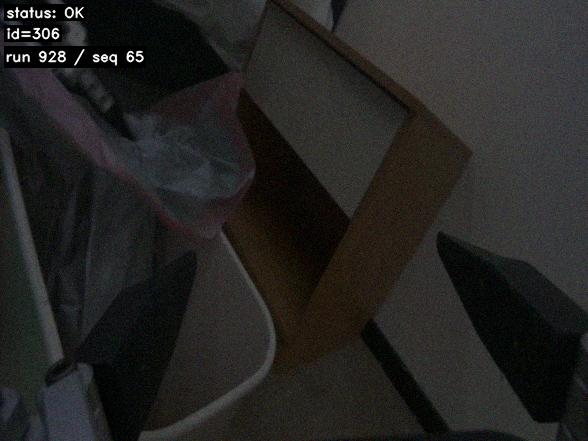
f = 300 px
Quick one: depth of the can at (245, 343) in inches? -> 10.1 inches
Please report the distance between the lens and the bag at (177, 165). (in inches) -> 11.5 inches
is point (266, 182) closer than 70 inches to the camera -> yes
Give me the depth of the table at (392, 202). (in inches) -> 20.1 inches
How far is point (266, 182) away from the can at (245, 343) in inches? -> 25.2 inches
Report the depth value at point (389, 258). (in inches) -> 25.1 inches
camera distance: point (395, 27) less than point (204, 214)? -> no
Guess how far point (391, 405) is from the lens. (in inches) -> 27.1 inches
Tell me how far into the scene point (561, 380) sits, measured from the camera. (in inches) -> 2.9 inches
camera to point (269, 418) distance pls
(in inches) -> 20.9 inches
